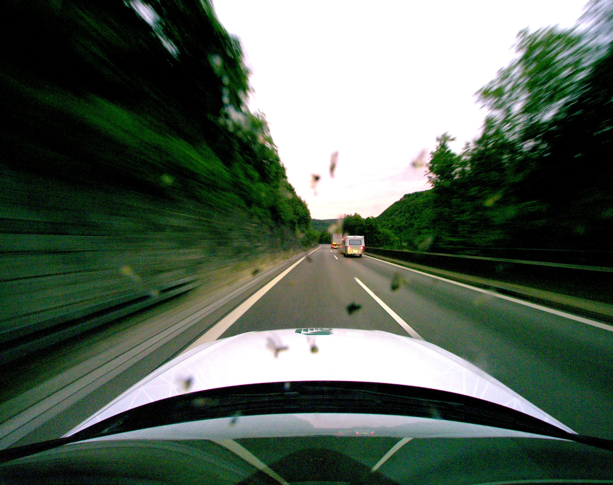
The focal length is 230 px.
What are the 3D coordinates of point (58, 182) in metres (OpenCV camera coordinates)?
(-3.93, -0.90, 3.58)

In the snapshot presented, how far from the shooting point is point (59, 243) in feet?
10.8

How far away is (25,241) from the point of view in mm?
2901

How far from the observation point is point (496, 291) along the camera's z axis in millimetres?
6939

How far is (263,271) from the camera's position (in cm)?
1238

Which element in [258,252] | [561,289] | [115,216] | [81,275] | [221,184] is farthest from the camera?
[258,252]

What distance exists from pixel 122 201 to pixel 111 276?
1.76 metres

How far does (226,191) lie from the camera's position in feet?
39.1

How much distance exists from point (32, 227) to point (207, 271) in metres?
4.17

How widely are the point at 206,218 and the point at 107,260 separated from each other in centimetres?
446

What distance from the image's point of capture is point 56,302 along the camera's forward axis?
2966 mm

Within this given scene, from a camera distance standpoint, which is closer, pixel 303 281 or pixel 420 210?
pixel 303 281

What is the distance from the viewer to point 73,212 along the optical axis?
3.63 metres

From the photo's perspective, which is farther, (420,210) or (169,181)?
(420,210)

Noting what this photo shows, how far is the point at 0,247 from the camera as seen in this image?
264cm

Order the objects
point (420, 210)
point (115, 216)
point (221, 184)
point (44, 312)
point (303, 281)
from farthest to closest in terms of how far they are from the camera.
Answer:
point (420, 210)
point (221, 184)
point (303, 281)
point (115, 216)
point (44, 312)

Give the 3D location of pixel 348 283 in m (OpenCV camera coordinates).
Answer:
(1.40, 1.54, 8.40)

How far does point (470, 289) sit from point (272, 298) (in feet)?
20.6

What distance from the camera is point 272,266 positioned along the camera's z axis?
15030 millimetres

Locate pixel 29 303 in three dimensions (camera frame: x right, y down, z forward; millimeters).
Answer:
(-3291, 724, 2680)

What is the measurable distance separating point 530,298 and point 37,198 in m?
10.1

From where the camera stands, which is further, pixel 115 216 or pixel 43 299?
pixel 115 216

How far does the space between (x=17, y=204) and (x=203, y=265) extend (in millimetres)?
4126
